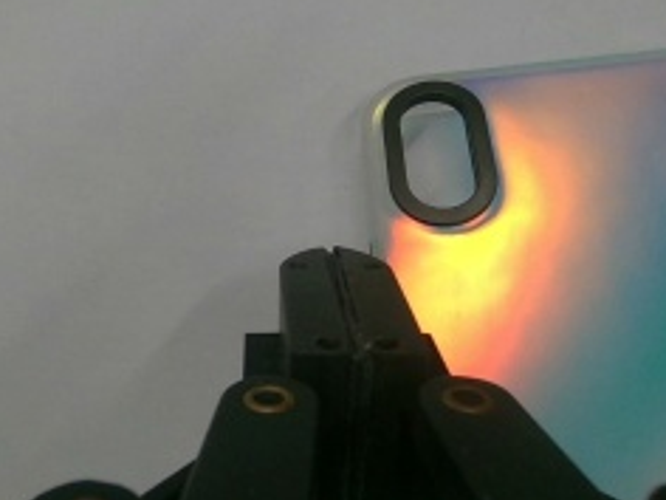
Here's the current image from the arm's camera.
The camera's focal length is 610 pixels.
> how far the case seen at (630, 298) from the point at (650, 105)
1.7 inches
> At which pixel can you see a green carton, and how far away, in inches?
I can't find the green carton in this picture.
